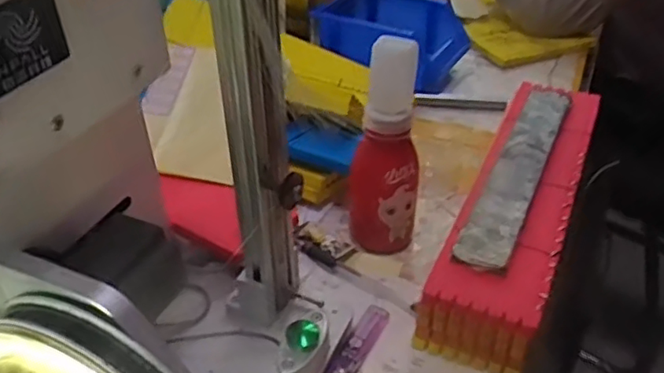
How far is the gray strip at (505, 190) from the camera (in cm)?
55.3
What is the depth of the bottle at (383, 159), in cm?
51.8
